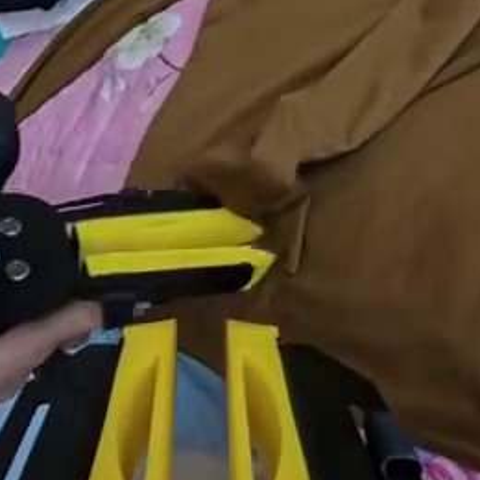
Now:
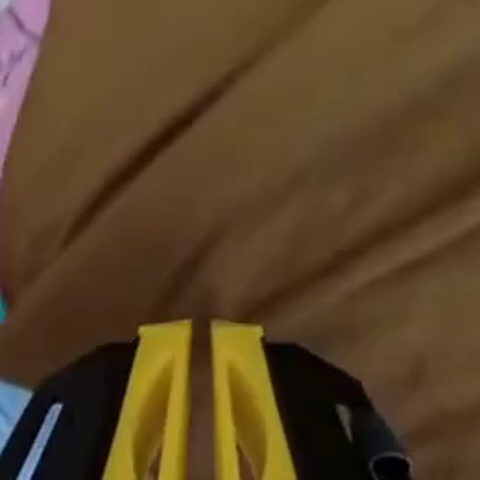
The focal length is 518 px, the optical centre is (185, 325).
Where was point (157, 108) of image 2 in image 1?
[263, 83]
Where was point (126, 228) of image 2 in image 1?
[236, 141]
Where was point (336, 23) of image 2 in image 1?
[364, 35]
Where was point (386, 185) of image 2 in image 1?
[387, 94]
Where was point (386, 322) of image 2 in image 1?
[390, 151]
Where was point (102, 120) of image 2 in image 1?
[227, 94]
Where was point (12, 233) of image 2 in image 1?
[142, 172]
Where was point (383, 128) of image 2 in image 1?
[385, 73]
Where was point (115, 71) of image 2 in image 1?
[237, 71]
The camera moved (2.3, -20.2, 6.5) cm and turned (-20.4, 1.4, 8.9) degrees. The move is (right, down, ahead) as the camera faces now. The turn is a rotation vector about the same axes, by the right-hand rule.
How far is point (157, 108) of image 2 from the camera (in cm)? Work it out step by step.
In image 1: (263, 83)
Lens distortion: too large to triangulate
Depth ≈ 20.0 cm
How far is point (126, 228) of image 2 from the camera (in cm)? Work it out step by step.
In image 1: (236, 141)
Lens distortion: too large to triangulate
Depth ≈ 21.4 cm
